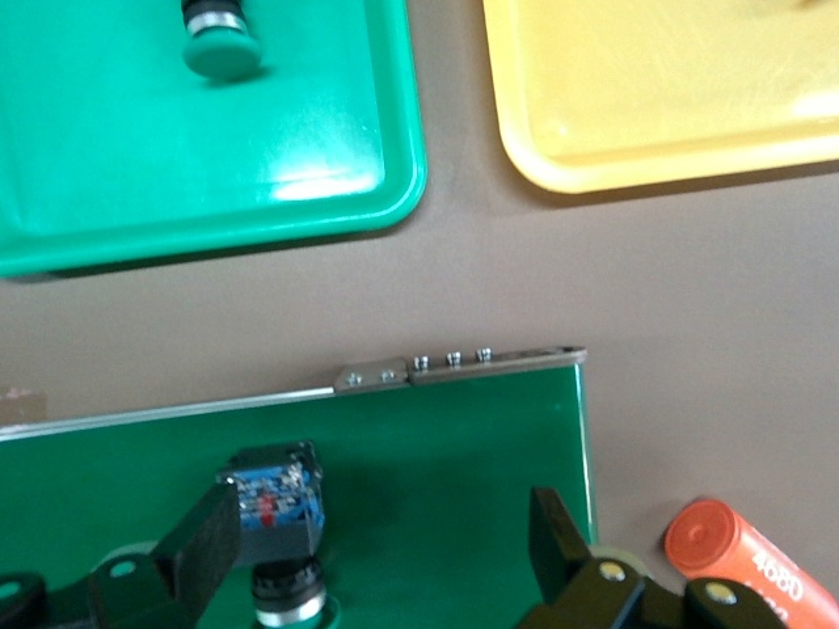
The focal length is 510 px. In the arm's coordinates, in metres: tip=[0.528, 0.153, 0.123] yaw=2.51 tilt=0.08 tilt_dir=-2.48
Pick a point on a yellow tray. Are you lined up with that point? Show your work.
Yellow tray: at (619, 95)
Where the gripper would land: (394, 445)
Gap right in the picture ~ 0.128 m
Gap up in the picture ~ 0.178 m
Picture right, in the arm's axes = (cos(yaw), sin(yaw)) = (cos(2.51), sin(2.51)) = (-0.807, 0.590)
Picture up, in the arm's axes = (-sin(yaw), cos(yaw)) = (-0.590, -0.807)
Move = gap right * picture right + gap up * picture up = 0.128 * (-0.807, 0.590) + 0.178 * (-0.590, -0.807) = (-0.208, -0.068) m
Goal = tip + move = (0.528, 0.153) + (-0.208, -0.068) = (0.320, 0.085) m
Length of the move = sqrt((-0.208)**2 + (-0.068)**2) = 0.219 m
Lined up (within 0.02 m)? 0.219 >= 0.02, so no
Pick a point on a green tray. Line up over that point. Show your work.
Green tray: at (135, 157)
Where the gripper would land: (394, 445)
Gap right in the picture ~ -0.141 m
Gap up in the picture ~ 0.146 m
Picture right, in the arm's axes = (cos(yaw), sin(yaw)) = (cos(2.51), sin(2.51)) = (-0.807, 0.590)
Picture up, in the arm's axes = (-sin(yaw), cos(yaw)) = (-0.590, -0.807)
Move = gap right * picture right + gap up * picture up = -0.141 * (-0.807, 0.590) + 0.146 * (-0.590, -0.807) = (0.028, -0.201) m
Goal = tip + move = (0.528, 0.153) + (0.028, -0.201) = (0.556, -0.048) m
Length of the move = sqrt(0.028**2 + (-0.201)**2) = 0.203 m
Lined up before moving (within 0.02 m)? 0.203 >= 0.02, so no
